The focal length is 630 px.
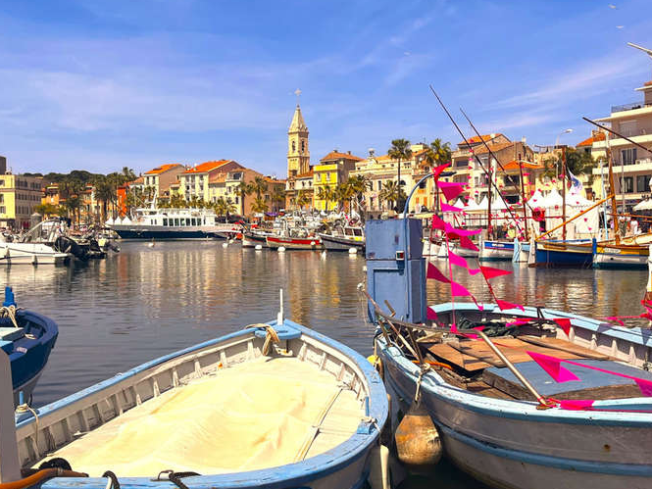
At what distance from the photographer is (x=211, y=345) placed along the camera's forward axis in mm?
12268

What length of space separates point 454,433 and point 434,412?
0.61m

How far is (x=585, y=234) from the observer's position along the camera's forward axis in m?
67.7

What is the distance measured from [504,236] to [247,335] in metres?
70.6

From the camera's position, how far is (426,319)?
14.7 metres

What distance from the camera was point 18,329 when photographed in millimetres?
13087

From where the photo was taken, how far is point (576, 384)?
31.1 feet

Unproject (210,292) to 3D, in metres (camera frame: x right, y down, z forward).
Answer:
(-7.36, 3.06, 39.84)

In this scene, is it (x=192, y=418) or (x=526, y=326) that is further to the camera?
(x=526, y=326)

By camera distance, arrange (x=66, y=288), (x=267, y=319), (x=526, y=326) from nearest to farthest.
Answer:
1. (x=526, y=326)
2. (x=267, y=319)
3. (x=66, y=288)

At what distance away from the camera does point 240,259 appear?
73.1m

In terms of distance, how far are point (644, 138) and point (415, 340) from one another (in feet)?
213

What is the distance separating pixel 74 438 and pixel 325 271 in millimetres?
46219

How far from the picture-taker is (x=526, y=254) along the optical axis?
6135 cm

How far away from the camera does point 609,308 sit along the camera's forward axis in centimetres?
3091

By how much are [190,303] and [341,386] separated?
24638mm

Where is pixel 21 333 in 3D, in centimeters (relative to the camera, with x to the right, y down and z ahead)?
(-627, 184, 1281)

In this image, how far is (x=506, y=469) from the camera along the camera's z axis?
8814 millimetres

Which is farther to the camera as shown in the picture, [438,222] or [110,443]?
[438,222]

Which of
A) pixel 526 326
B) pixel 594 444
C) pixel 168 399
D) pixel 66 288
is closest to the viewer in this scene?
pixel 594 444

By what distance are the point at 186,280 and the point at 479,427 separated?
134 feet

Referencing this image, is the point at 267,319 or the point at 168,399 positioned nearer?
the point at 168,399

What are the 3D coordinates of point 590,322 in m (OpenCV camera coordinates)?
(5.28, 1.57, 12.80)
